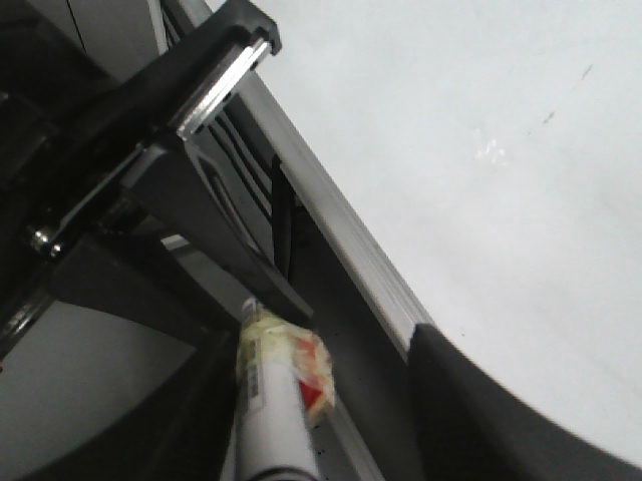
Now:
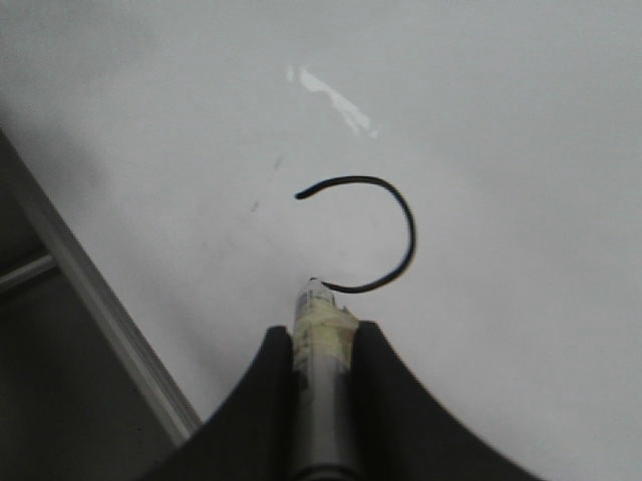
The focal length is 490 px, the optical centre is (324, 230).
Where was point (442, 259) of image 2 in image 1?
out of view
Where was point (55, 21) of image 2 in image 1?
out of view
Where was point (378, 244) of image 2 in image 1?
out of view
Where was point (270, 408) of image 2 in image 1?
on the gripper
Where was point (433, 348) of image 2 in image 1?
out of view
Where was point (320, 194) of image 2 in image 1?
out of view
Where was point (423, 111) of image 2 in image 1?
out of view
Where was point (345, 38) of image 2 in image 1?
out of view
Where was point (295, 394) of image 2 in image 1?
on the gripper
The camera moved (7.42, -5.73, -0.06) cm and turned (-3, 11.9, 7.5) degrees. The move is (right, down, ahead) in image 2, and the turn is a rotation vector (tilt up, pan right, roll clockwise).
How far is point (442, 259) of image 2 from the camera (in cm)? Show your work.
Match in image 1: out of view, so can't triangulate
Depth ≈ 17.9 cm
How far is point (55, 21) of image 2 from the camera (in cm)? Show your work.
Match in image 1: out of view, so can't triangulate
Depth ≈ 30.8 cm
